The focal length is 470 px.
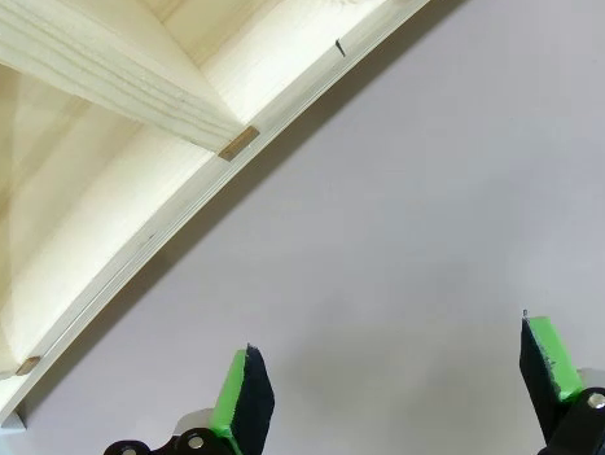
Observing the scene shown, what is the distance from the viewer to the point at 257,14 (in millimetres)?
199

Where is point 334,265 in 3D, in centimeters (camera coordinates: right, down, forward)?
(1.7, 2.0, 25.3)

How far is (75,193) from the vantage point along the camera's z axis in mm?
229

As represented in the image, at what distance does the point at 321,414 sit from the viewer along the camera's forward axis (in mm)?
252

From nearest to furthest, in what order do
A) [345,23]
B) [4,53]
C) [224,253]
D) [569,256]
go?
[4,53] < [345,23] < [569,256] < [224,253]

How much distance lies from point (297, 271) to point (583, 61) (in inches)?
7.84

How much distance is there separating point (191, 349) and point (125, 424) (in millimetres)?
87

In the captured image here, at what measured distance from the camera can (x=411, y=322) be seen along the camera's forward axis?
0.783 ft

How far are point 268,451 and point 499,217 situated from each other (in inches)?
7.45

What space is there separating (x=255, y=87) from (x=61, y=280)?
5.72 inches

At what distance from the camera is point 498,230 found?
8.92 inches

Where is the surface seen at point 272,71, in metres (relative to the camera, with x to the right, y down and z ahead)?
(-0.014, -0.067, 0.195)

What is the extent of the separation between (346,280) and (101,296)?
0.135m

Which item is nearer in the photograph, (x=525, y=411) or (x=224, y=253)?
(x=525, y=411)

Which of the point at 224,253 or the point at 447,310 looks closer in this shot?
the point at 447,310

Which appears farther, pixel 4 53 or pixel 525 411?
pixel 525 411

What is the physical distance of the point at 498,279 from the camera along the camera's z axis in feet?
0.739

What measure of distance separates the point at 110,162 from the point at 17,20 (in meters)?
0.136

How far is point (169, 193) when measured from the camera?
0.209 m

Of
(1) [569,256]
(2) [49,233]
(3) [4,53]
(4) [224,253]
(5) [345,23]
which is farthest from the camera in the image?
(4) [224,253]

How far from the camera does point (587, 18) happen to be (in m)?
0.212

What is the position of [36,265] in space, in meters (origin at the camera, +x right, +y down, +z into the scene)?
(-0.151, 0.022, 0.237)

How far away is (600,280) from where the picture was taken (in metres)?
0.207
